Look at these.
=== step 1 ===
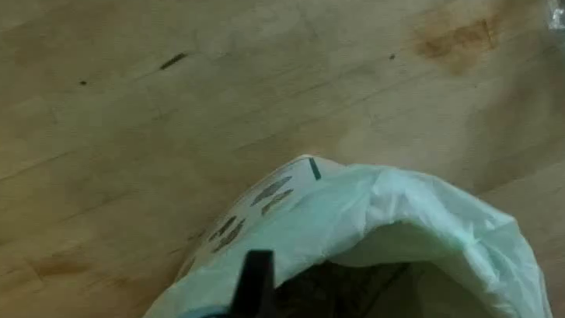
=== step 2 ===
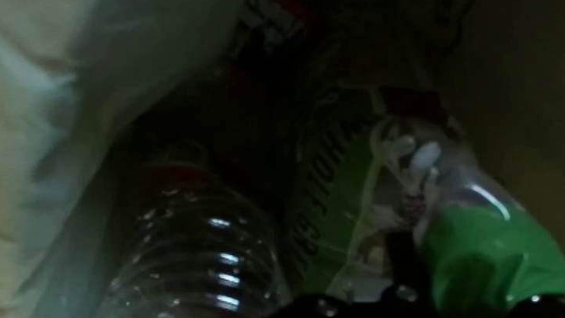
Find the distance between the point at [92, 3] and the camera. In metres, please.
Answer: 0.086
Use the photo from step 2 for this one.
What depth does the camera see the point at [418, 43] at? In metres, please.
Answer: 0.266
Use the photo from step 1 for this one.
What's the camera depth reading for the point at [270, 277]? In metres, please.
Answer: 0.142
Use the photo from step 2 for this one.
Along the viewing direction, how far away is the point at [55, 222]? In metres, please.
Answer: 0.105
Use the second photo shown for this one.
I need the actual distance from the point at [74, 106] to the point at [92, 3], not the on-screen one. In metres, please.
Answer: 0.018
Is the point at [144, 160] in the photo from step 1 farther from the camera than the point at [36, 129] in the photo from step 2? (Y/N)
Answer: Y
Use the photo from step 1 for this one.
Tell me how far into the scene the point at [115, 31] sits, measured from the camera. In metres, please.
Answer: 0.429
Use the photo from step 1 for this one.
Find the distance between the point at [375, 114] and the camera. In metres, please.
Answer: 0.462
